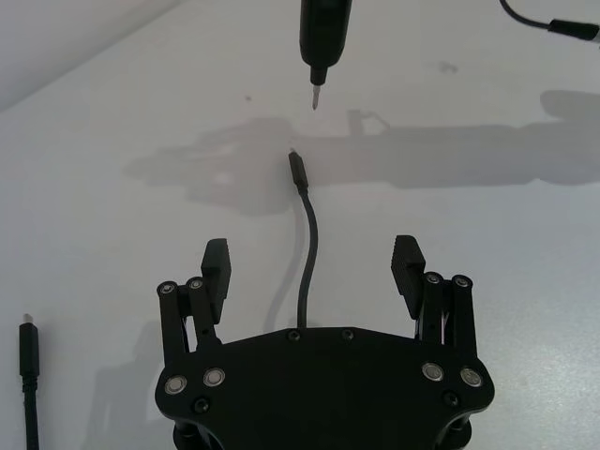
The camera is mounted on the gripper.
Q1. Can you tell how far pixel <569, 208> is from the camera?
A1. 25.9 cm

Q2. Need to know the nearer one: pixel <150, 30> or pixel <24, 31>.
A2. pixel <24, 31>

Q3. Pixel <209, 80> vs pixel <258, 196>, which is nearer the lens?
A3. pixel <258, 196>

Q4. Measured from the camera, is pixel <142, 112> farther than pixel <236, 186>?
A4. yes

Q5. Pixel <150, 30> from pixel <569, 208>, distance?
A5. 45.7 cm

Q6. Say how far pixel <142, 112> is from pixel <24, 31>.
A6. 13.0 cm

